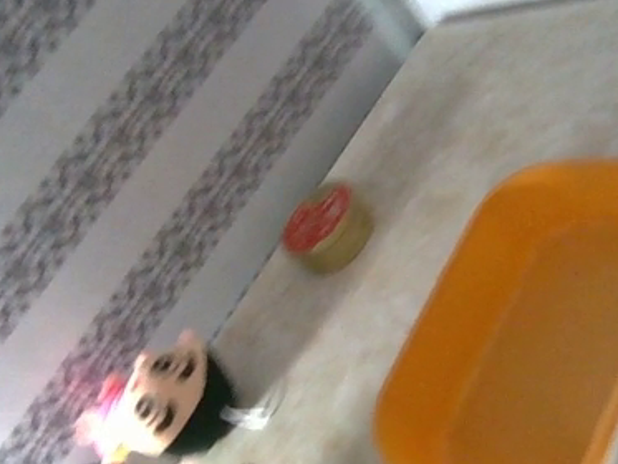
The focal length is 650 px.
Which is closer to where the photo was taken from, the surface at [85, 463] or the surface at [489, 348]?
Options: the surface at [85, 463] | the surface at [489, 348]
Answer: the surface at [489, 348]
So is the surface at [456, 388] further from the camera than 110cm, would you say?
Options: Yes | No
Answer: No
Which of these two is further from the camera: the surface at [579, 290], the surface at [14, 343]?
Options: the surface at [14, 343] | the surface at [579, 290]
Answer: the surface at [14, 343]
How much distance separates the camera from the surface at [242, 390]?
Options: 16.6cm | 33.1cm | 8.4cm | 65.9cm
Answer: 65.9cm
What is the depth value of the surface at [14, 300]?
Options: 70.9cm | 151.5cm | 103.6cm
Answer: 70.9cm
